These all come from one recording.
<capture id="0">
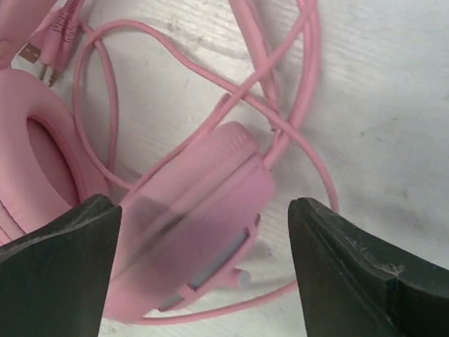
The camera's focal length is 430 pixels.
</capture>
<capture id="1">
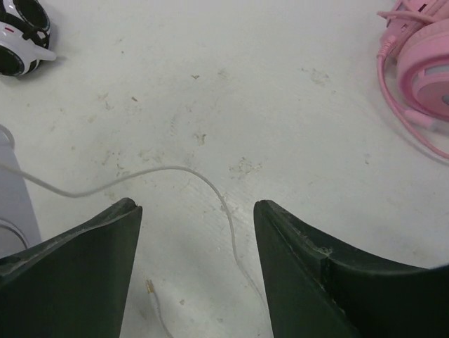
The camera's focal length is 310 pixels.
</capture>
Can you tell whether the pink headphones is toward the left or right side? Right
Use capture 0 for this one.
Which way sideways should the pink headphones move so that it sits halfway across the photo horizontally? Right
